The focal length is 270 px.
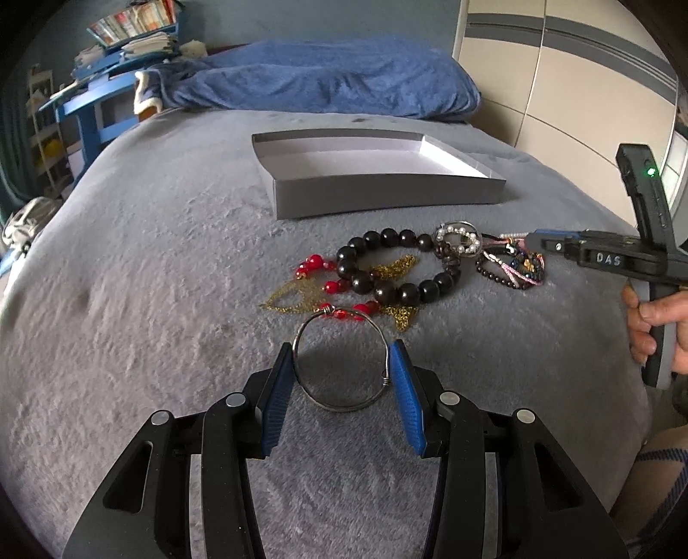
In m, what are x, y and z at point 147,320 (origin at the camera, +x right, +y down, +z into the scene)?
(-0.119, 0.022, 0.128)

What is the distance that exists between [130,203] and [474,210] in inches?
15.63

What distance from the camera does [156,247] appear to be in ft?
0.574

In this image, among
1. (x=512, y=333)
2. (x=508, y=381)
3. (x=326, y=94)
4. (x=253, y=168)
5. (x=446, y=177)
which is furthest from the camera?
(x=326, y=94)

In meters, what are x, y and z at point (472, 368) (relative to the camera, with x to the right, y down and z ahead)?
(0.070, 0.046, 0.127)

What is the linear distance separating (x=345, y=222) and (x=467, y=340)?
0.134 meters

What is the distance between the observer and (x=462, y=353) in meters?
0.134

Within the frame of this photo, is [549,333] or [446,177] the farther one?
[446,177]

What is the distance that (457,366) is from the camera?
12.7cm

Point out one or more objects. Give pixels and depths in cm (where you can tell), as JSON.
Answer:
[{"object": "silver wire bangle", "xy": [318, 391]}, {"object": "black bead bracelet", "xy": [398, 295]}, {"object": "pearl ring bracelet", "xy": [457, 238]}, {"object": "rumpled blue duvet", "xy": [318, 82], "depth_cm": 75.3}, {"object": "wardrobe", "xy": [581, 86]}]

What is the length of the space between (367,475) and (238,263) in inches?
5.87

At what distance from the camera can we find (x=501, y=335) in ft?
0.472

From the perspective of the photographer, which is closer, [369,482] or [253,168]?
[369,482]

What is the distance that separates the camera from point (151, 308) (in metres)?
0.134

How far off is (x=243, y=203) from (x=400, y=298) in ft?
0.568

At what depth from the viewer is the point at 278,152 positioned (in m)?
0.328

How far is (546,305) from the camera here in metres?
0.167

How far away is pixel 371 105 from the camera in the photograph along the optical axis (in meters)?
0.819
